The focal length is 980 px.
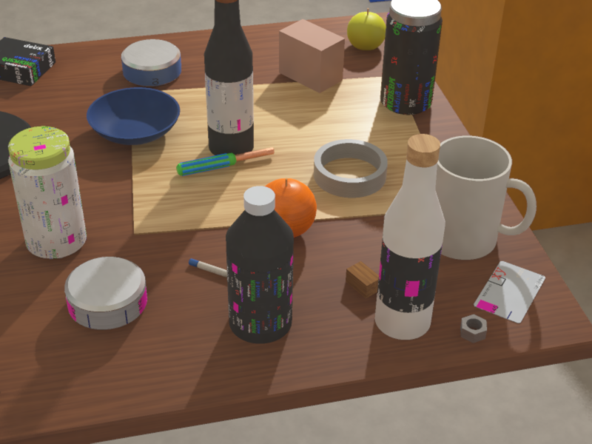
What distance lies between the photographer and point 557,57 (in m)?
2.166

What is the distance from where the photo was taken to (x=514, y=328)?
1.048 metres

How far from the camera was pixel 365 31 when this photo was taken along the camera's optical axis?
146.0 cm

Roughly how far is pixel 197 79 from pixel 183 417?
614 millimetres

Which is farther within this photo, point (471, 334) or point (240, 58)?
point (240, 58)

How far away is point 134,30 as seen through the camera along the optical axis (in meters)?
3.269

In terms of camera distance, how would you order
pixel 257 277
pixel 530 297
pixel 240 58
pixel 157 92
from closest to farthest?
pixel 257 277 < pixel 530 297 < pixel 240 58 < pixel 157 92

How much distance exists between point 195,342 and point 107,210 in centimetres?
25.0

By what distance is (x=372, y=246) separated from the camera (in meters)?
1.147

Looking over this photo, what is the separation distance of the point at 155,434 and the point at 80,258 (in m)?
0.946

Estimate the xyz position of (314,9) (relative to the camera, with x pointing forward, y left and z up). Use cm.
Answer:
(340.7, -6.3, 73.9)

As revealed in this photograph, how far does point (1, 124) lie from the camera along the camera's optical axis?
4.255 feet

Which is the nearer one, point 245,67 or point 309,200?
point 309,200

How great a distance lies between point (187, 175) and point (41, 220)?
224 millimetres

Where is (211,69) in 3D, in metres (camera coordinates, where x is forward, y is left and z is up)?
(1.195, 0.103, 0.186)

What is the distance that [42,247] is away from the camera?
1103 mm

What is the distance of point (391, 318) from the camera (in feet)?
3.342
